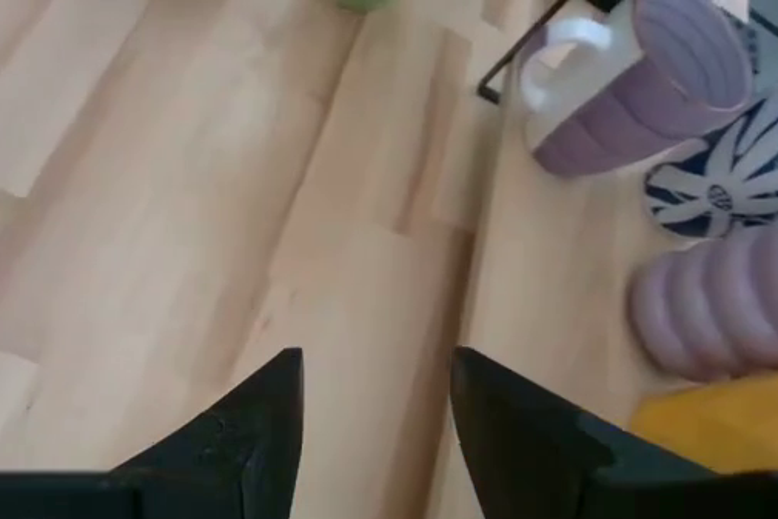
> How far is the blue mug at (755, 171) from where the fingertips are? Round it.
About 32cm.
